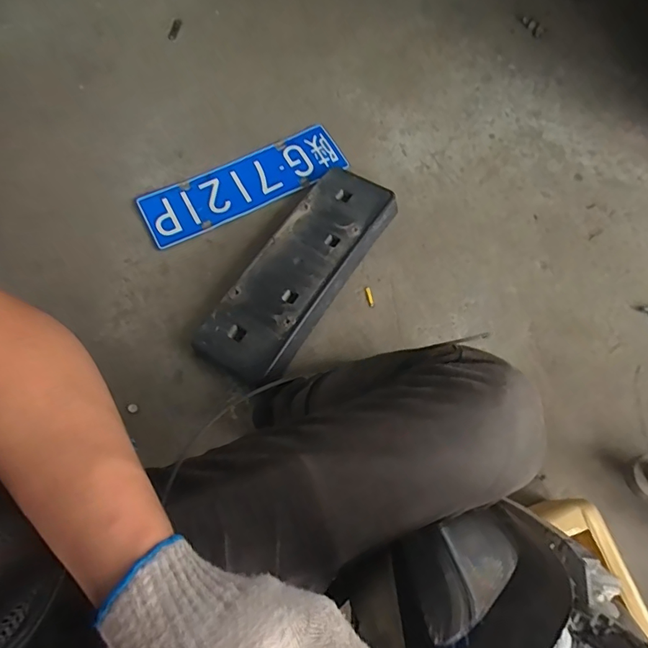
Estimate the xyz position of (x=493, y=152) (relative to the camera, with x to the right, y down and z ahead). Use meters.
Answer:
(0.375, -0.379, 1.020)

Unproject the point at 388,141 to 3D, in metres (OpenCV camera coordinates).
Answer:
(0.147, -0.415, 1.050)

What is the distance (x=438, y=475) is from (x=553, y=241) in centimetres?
77.0

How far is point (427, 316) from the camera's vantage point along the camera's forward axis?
33.93 inches

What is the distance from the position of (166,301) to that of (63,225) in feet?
0.965

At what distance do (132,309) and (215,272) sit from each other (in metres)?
0.170

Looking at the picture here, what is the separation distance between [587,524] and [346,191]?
2.269ft

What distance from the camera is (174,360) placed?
83.5cm

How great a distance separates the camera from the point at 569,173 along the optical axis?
100.0 centimetres

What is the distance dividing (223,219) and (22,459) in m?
0.763

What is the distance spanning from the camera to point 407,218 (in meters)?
0.949

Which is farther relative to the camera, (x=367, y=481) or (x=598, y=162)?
(x=598, y=162)

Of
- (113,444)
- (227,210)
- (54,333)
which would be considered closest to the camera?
(113,444)

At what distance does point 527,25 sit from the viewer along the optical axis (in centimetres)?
118.2

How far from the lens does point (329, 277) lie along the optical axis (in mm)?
836

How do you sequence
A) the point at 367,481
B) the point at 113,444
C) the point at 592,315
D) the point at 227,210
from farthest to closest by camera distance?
the point at 227,210 → the point at 592,315 → the point at 367,481 → the point at 113,444

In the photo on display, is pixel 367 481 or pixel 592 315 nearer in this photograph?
pixel 367 481

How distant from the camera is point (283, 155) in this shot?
100.8 centimetres

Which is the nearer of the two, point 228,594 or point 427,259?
point 228,594

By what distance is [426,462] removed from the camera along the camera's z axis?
331mm

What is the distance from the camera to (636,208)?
3.165ft

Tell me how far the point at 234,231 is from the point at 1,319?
0.693 meters

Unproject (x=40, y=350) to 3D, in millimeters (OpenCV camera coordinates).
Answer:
(-170, 16, 278)
